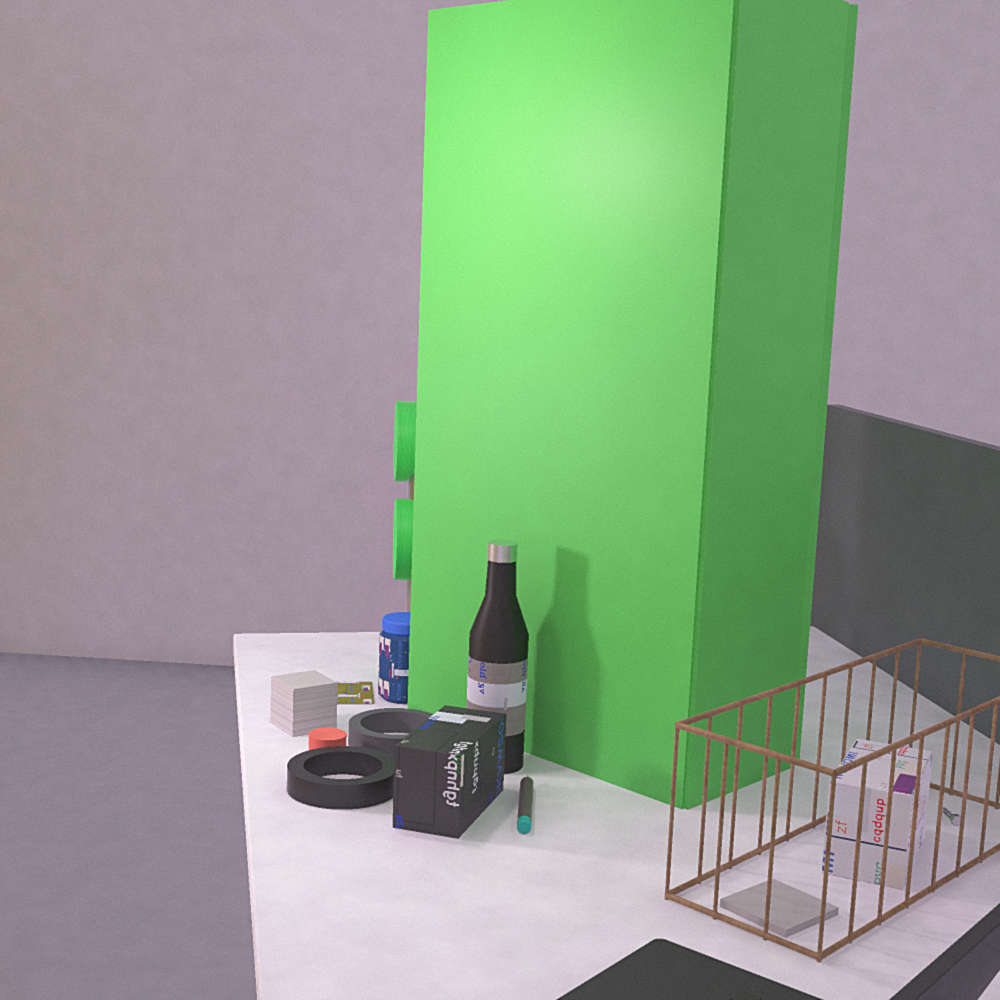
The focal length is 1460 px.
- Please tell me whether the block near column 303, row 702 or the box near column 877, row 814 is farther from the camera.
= block
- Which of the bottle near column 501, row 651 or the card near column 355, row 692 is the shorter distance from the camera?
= bottle
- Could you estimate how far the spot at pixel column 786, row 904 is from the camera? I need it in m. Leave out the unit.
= 1.18
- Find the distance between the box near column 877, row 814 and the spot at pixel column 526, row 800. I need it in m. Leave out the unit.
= 0.32
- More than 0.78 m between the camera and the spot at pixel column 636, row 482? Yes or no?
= yes
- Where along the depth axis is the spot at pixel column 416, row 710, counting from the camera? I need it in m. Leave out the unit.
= 1.57
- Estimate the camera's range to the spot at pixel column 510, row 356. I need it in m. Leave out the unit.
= 1.49
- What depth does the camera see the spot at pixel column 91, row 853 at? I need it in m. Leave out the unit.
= 3.43
